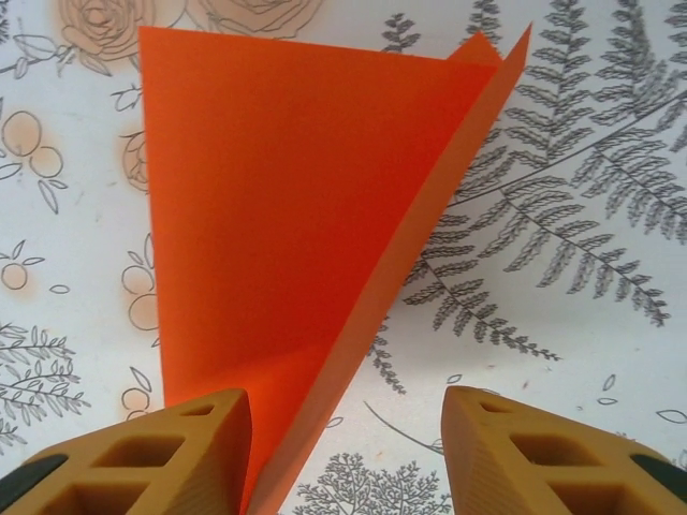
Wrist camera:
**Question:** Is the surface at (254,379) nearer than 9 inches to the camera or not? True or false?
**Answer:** True

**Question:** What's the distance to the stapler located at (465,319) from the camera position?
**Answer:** No stapler in this image

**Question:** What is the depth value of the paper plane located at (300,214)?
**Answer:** 4.3 inches

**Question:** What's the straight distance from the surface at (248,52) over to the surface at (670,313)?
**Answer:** 5.1 inches

